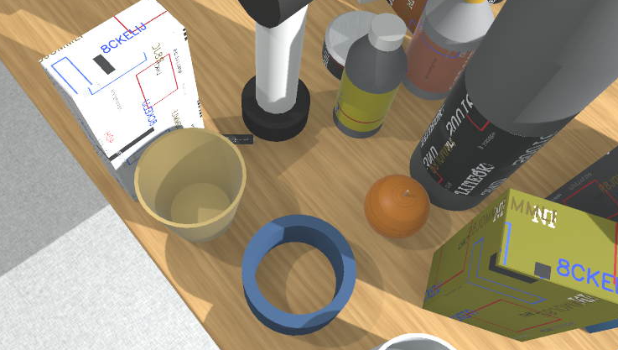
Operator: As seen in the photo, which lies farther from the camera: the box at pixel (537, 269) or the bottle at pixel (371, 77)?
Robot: The bottle sits farther back.
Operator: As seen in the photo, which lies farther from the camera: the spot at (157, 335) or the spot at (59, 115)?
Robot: The spot at (157, 335) sits farther back.
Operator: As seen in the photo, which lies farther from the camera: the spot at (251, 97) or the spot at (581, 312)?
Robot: The spot at (251, 97) sits farther back.
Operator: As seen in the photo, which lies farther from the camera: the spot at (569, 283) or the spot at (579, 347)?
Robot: The spot at (579, 347) sits farther back.
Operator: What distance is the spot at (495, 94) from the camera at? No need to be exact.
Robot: Looks like 35 centimeters.
